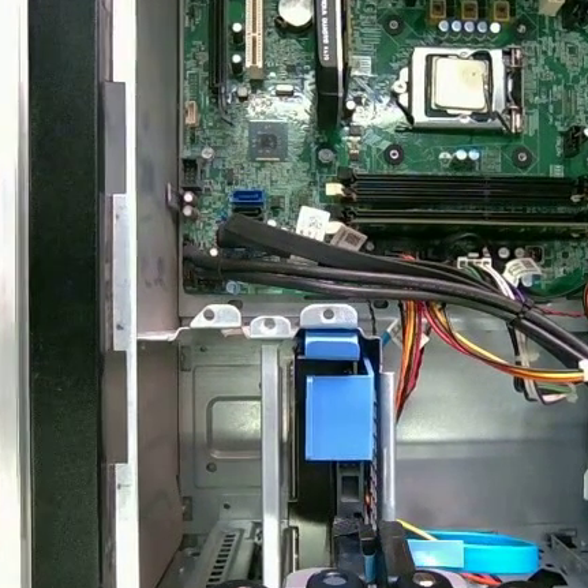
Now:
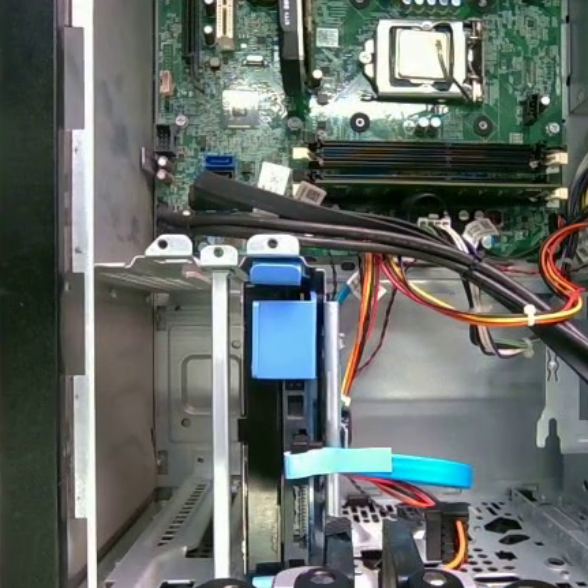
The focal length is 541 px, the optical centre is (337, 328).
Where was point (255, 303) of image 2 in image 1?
[309, 378]
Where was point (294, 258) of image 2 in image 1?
[350, 329]
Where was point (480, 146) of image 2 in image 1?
[520, 180]
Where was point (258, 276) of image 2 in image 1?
[314, 351]
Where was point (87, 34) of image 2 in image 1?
[129, 90]
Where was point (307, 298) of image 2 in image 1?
[362, 369]
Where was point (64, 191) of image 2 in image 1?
[105, 263]
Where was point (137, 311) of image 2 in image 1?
[162, 357]
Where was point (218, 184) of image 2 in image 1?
[253, 230]
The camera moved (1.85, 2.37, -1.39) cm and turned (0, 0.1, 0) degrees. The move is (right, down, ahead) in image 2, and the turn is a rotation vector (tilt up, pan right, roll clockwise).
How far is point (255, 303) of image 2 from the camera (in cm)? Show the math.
In image 1: (309, 378)
Lens distortion: small
Without the rotation = (309, 378) rotated by (0, -0.1, 0) degrees = (308, 378)
Disparity in y = 378 − 303 = 75 px
Pixels from centre = 378 − 328 = 50 px
Depth = (focal length × move down − pixels from centre × move ahead) ÷ disparity = (541 × 2.37 − 50 × (-1.39)) ÷ 75 = (1282.17 − (-69.5)) ÷ 75 = 1351.67 ÷ 75 = 18.0 cm
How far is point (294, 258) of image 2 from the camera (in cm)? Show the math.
In image 1: (350, 329)
Lens distortion: small
Without the rotation = (350, 329) rotated by (0, -0.1, 0) degrees = (349, 329)
Disparity in y = 329 − 258 = 71 px
Pixels from centre = 329 − 328 = 1 px
Depth = (focal length × move down − pixels from centre × move ahead) ÷ disparity = (541 × 2.37 − 1 × (-1.39)) ÷ 71 = (1282.17 − (-1.39)) ÷ 71 = 1283.56 ÷ 71 = 18.1 cm
